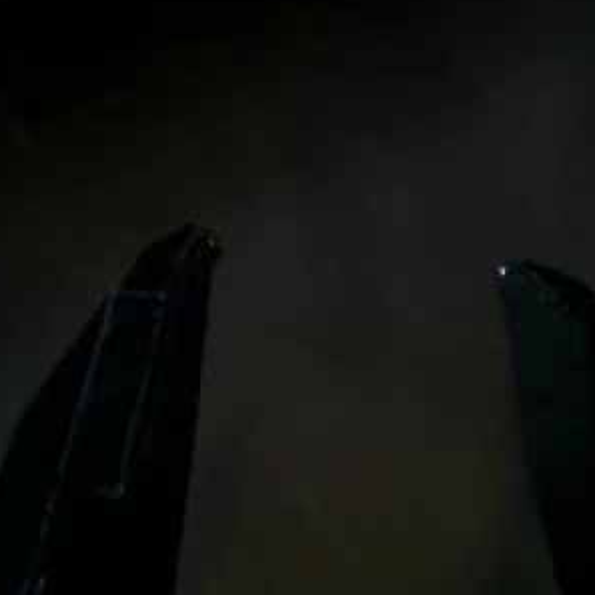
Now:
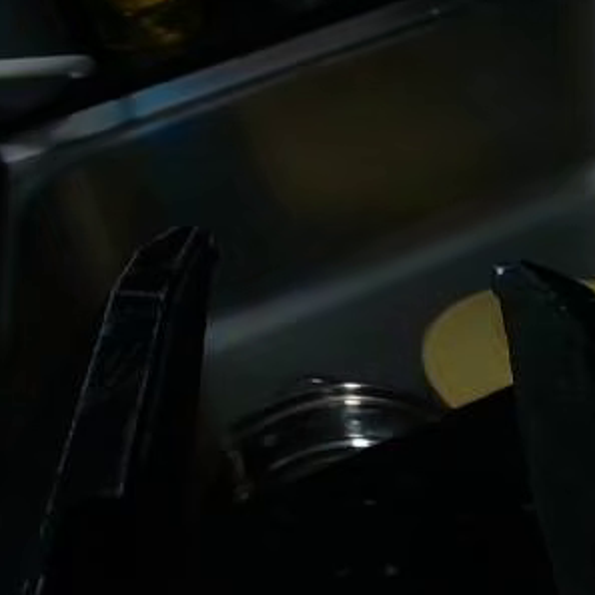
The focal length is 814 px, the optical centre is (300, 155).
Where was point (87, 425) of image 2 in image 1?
on the gripper
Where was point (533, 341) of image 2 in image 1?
on the gripper
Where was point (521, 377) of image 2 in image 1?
on the gripper
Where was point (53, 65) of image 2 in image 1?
out of view
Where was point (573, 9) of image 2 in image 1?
out of view
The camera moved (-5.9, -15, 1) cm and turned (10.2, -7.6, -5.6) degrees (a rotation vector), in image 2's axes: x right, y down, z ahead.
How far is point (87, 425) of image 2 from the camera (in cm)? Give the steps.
In image 1: it moves with the camera, so can't triangulate
Depth ~ 7.0 cm
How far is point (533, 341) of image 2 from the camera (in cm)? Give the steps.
In image 1: it moves with the camera, so can't triangulate
Depth ~ 9.7 cm
